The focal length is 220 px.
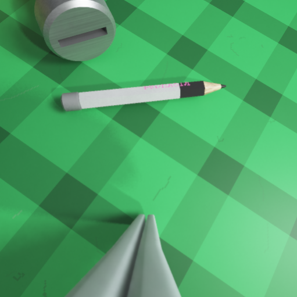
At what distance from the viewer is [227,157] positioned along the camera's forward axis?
0.394 feet

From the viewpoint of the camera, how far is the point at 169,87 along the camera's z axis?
12.3 centimetres

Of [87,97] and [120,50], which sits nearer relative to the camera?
[87,97]

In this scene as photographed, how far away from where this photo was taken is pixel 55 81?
133mm

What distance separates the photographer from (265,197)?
11.3 cm

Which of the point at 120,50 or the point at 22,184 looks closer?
the point at 22,184

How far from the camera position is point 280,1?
0.160 meters

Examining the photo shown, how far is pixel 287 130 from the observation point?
0.126 meters

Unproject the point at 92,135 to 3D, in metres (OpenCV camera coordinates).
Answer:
(-0.031, -0.007, 0.123)

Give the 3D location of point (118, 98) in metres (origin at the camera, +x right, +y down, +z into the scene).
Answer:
(-0.016, -0.027, 0.121)

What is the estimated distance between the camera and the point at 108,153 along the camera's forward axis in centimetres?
12.0

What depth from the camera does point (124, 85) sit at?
133mm

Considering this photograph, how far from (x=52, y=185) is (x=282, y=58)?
0.546ft

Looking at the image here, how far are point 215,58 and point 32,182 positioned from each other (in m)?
0.132

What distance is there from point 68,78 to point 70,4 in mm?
41

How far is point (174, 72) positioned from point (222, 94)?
0.034 meters
